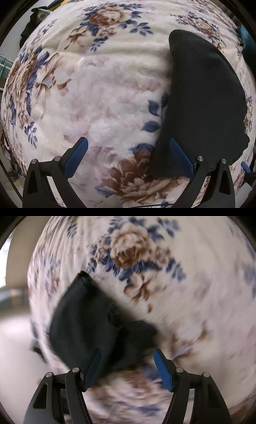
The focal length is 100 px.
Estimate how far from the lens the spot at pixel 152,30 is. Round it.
19 cm
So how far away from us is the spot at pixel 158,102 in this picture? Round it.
17 cm
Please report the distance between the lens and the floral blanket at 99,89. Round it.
17 cm
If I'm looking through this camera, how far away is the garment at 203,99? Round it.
12 cm
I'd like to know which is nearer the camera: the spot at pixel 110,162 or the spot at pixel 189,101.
The spot at pixel 189,101
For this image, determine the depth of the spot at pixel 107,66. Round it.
18 cm
